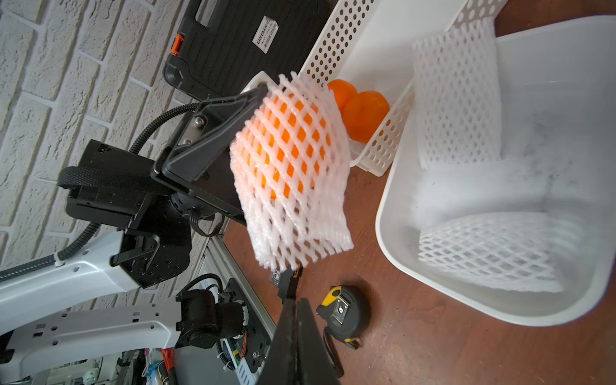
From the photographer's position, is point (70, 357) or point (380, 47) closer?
point (70, 357)

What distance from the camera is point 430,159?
0.879ft

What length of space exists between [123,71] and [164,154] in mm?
482

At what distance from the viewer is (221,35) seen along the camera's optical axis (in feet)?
1.529

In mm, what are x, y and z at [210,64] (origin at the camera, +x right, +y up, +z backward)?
(-192, 255, -477)

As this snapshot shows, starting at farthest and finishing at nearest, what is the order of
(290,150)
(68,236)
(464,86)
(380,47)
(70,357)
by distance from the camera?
(68,236) → (380,47) → (70,357) → (464,86) → (290,150)

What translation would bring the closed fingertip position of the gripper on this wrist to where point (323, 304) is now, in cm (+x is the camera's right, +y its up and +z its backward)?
(3.8, -11.0, -22.5)

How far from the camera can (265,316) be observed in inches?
17.48

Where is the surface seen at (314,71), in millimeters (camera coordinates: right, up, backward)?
(35, 230, -453)

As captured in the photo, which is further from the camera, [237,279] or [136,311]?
[237,279]

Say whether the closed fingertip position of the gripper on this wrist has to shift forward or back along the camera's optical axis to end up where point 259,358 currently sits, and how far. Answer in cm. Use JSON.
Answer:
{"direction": "back", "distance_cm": 3.0}

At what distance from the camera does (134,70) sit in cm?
50.1

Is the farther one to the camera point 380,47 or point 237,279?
point 237,279

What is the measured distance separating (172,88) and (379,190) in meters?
0.550

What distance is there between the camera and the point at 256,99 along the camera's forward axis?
0.124 meters

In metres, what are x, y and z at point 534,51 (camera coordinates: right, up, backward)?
(0.229, 0.123, -0.208)

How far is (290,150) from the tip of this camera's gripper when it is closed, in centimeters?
7.2

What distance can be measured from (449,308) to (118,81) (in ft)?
2.360

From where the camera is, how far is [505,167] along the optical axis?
0.764 ft

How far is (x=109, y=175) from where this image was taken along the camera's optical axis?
0.171 meters

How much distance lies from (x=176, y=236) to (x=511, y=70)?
1.292ft

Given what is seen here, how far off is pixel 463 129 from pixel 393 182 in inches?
3.48

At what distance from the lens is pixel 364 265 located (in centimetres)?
32.3

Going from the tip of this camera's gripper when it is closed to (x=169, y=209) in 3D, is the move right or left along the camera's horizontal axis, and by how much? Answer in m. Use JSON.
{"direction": "left", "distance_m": 0.126}

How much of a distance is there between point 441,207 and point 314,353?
0.267m

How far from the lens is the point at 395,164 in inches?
10.30

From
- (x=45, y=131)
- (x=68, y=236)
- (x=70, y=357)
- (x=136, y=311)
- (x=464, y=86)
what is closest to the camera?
(x=464, y=86)
